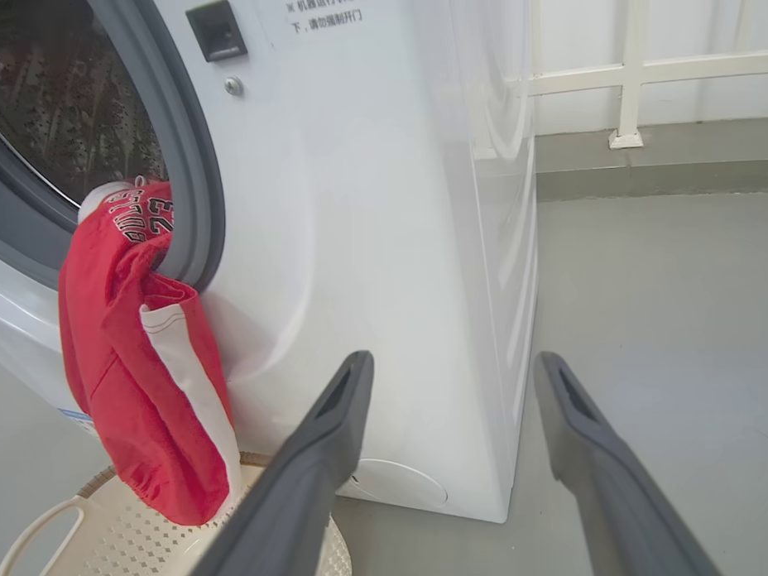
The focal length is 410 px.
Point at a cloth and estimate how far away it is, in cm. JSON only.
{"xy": [144, 373], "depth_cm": 28.5}
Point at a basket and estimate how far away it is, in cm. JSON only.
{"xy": [126, 555], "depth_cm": 40.9}
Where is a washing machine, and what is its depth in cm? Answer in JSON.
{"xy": [328, 114], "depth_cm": 16.2}
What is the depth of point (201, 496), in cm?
34.7
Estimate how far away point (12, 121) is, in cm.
34.5
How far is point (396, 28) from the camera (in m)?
0.137
